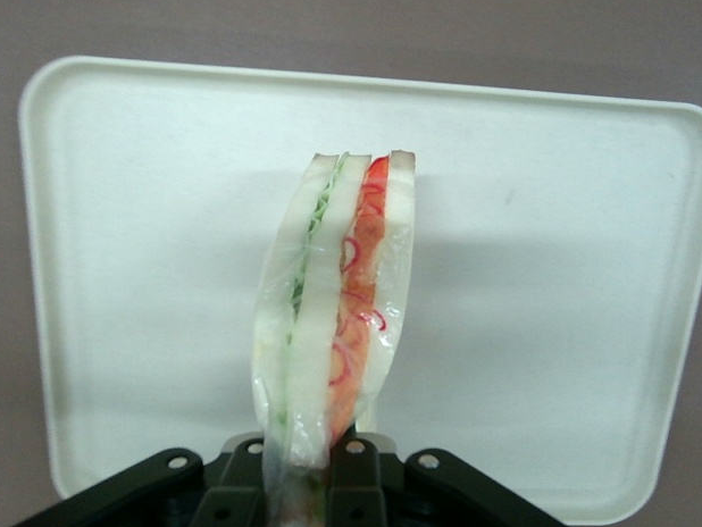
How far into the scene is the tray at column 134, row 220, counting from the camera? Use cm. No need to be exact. ~24 cm
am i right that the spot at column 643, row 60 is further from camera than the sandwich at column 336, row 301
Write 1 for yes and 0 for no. 1
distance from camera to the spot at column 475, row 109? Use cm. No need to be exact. ~24 cm
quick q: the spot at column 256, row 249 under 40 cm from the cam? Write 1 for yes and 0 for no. 1
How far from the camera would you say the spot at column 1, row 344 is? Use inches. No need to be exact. ~10 in
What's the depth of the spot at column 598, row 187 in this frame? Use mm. ~255 mm
